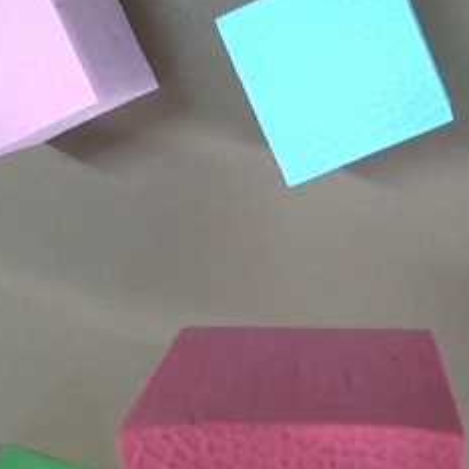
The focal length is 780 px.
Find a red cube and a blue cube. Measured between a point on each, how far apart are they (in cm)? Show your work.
Red cube: at (293, 459), depth ≈ 12.8 cm
Blue cube: at (335, 61), depth ≈ 25.0 cm
Gap across the image ≈ 9.6 cm
Depth gap = 25.0 - 12.8 = 12.2 cm
Distance = √(gap across the image² + depth gap²) = √(9.6² + 12.2²) = 15.5 cm
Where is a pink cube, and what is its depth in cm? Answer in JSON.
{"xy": [15, 41], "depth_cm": 26.3}
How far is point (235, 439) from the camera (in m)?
0.127
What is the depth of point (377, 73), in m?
0.250
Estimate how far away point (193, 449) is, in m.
0.127
